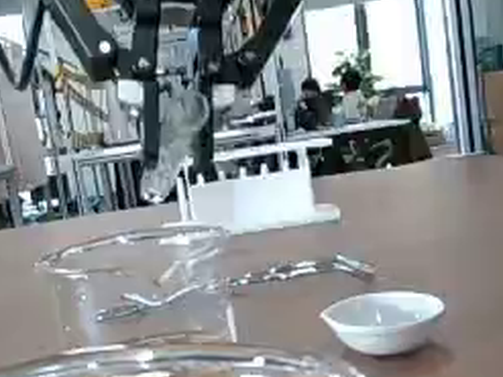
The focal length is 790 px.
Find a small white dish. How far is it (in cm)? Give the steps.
Pixel: (389, 322)
Opposite edges: (326, 324), (434, 324)
Span in the image = 434 - 326 = 108 px
Actual span ≈ 5.8 cm
Distance = focal length * actual span / span in the image = 790 * 5.8 / 108 = 42.4 cm
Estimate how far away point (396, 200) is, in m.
1.016
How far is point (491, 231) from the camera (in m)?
0.735
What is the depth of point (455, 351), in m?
0.433
